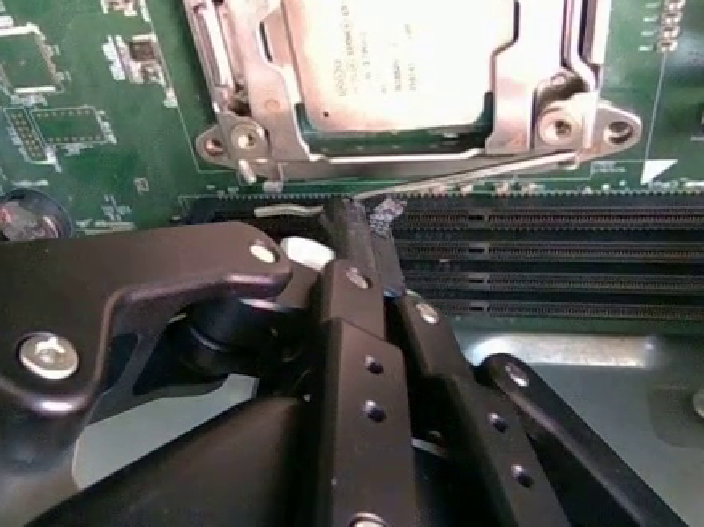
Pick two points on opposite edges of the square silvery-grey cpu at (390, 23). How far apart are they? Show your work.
True span ≈ 4.3 cm
Opposite edges: (290, 34), (512, 10)
Span in the image = √((512 - 290)² + (34 - 10)²) = 223 px
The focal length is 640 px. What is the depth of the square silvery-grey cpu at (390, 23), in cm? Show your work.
Distance from the camera = focal length × true span / span in the image = 640 × 4.3 / 223 = 12.3 cm
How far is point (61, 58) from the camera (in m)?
0.155
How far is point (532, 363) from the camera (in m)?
0.179
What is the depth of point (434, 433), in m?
0.097
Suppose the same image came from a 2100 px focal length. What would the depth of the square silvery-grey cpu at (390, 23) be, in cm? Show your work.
Distance from the camera = focal length × true span / span in the image = 2100 × 4.3 / 223 = 40.5 cm
